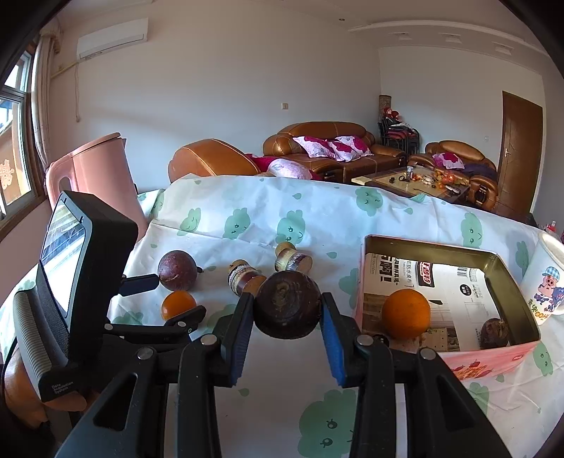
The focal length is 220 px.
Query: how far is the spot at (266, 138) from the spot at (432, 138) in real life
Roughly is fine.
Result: 3.10 m.
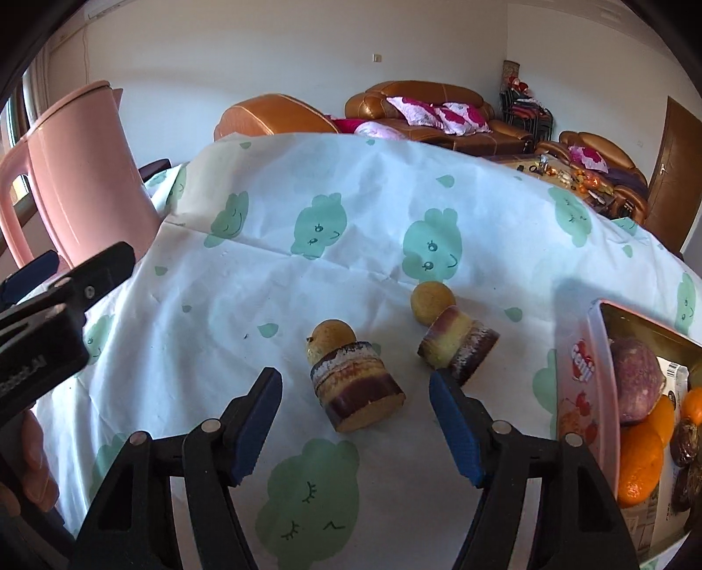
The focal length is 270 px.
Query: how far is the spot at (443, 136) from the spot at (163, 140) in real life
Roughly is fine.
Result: 2.17 m.
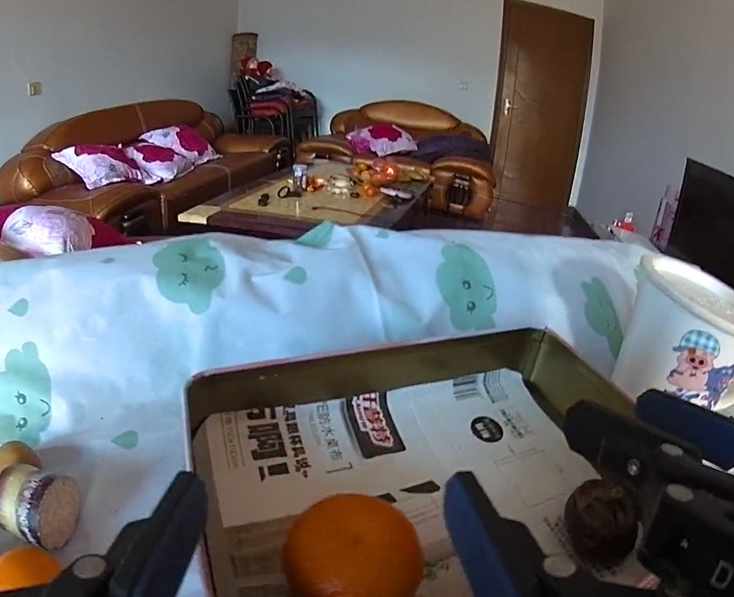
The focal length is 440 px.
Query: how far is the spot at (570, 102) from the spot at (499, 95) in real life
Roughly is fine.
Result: 0.72 m.
